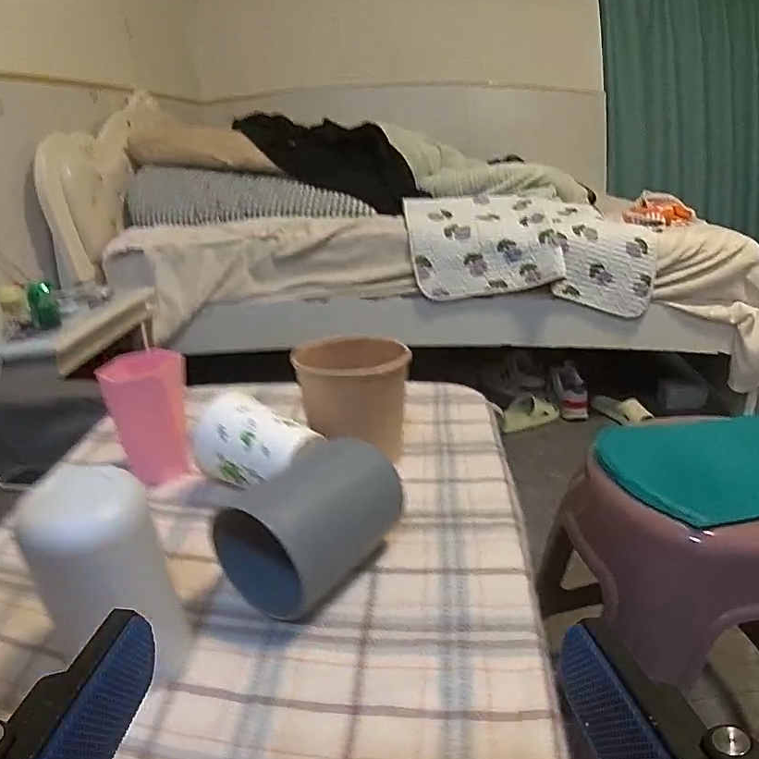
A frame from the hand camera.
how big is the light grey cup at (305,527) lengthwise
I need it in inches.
At full length, the light grey cup at (305,527) measures close to 4.6 in.

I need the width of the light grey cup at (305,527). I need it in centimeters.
The real width of the light grey cup at (305,527) is roughly 6.7 cm.

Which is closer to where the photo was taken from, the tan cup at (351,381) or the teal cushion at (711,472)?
Of the tan cup at (351,381) and the teal cushion at (711,472), nearest the camera position is the tan cup.

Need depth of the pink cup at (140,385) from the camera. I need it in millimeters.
The pink cup at (140,385) has a depth from the camera of 398 mm.

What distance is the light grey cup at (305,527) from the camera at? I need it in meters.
The light grey cup at (305,527) lies at roughly 0.282 m from the camera.

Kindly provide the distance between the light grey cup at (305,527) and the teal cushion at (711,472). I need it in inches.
distance from the light grey cup at (305,527) to the teal cushion at (711,472) is roughly 16.8 in

